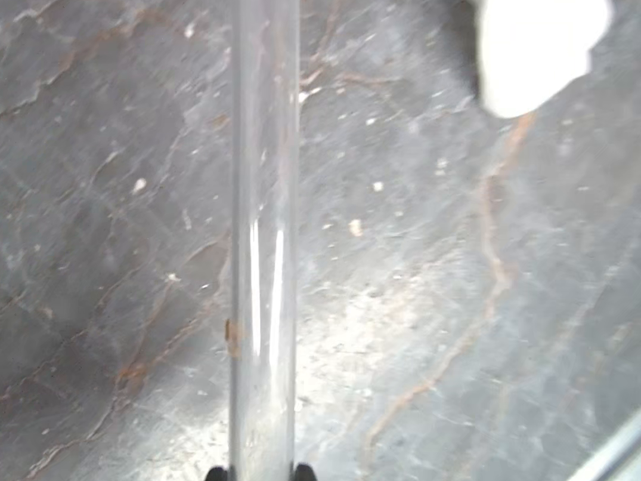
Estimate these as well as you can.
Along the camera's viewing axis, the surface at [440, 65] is 18.8 centimetres out.
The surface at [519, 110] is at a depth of 19.9 centimetres.
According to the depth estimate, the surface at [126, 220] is 13.9 centimetres from the camera.
